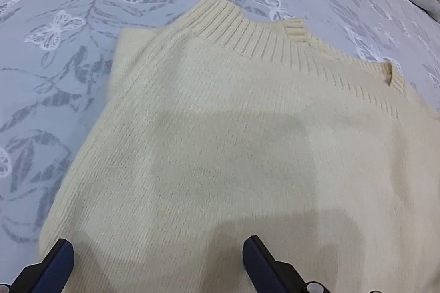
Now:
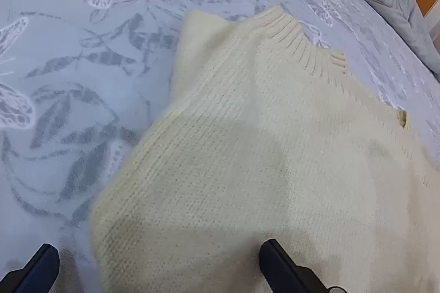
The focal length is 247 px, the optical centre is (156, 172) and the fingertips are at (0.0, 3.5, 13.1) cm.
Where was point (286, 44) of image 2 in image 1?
[217, 36]
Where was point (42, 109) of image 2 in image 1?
[14, 158]
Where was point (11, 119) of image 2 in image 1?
out of view
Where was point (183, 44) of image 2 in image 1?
[114, 68]
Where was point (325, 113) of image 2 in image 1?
[271, 94]
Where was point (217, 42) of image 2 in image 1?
[136, 59]
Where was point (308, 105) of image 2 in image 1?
[249, 91]
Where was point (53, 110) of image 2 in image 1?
[22, 156]
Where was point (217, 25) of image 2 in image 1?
[143, 39]
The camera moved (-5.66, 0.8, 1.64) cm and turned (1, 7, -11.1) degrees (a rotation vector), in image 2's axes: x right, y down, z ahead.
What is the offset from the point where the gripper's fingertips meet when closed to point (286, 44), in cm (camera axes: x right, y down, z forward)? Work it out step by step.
In image 1: (217, 36)
Lens distortion: too large to triangulate
Depth by eye ≈ 15.8 cm
Right of the camera ≈ 10.4 cm
Down from the camera ≈ -10.3 cm
From the fingertips = (right, down, depth) − fingertips = (10.4, -10.3, 15.8) − (0.0, 3.5, 13.1) = (10.4, -13.8, 2.7) cm
Between the fingers? no
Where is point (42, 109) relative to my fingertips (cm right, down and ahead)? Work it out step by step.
In image 1: (14, 158)
Lens distortion: too large to triangulate
Depth by eye ≈ 14.3 cm
Right of the camera ≈ -7.3 cm
Down from the camera ≈ -4.0 cm
From the fingertips = (right, down, depth) − fingertips = (-7.3, -4.0, 14.3) − (0.0, 3.5, 13.1) = (-7.3, -7.5, 1.2) cm
Between the fingers? no
